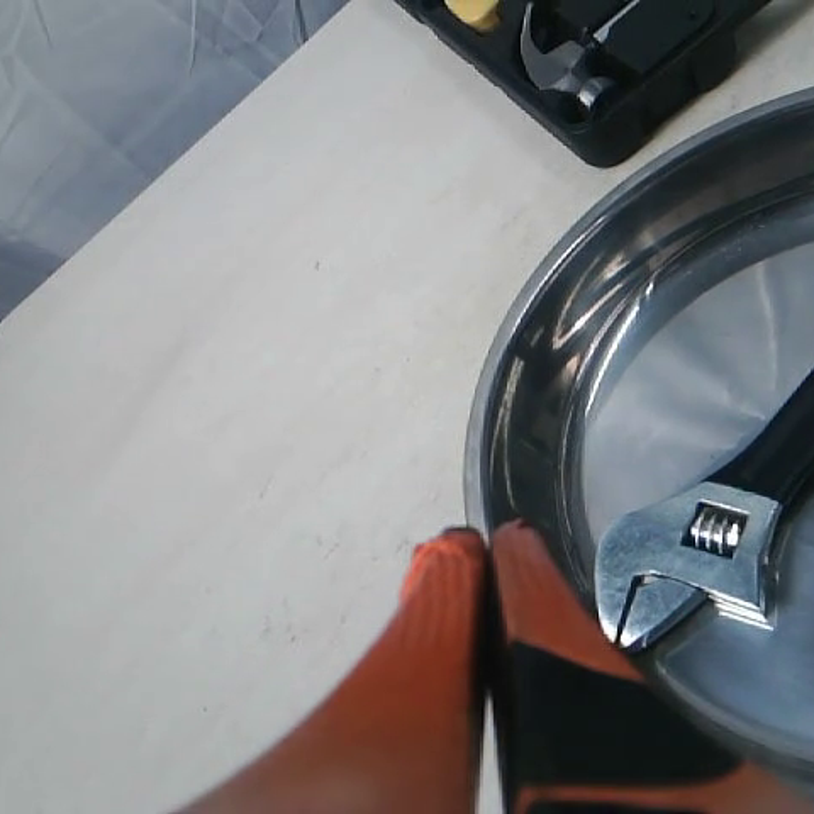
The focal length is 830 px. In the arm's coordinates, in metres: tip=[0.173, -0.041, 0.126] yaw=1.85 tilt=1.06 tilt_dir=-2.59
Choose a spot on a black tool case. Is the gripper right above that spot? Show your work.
Black tool case: at (677, 51)
Going straight down, the gripper lands at: (718, 781)
Error right in the picture ≈ 0.036 m (measured in the arm's xy plane; from this camera angle, the point appears left of the landing spot)
Error up in the picture ≈ 0.273 m
Picture right, in the arm's axes = (cos(yaw), sin(yaw)) = (cos(1.85), sin(1.85)) = (-0.276, 0.961)
Picture up, in the arm's axes = (-sin(yaw), cos(yaw)) = (-0.961, -0.276)
Move = error right × picture right + error up × picture up = 0.036 × (-0.276, 0.961) + 0.273 × (-0.961, -0.276) = (-0.272, -0.041) m
Goal = tip + move = (0.173, -0.041) + (-0.272, -0.041) = (-0.099, -0.082) m
Length of the move = √((-0.272)² + (-0.041)²) = 0.275 m
Lined up (within 0.02 m)? 0.275 ≥ 0.02, so no
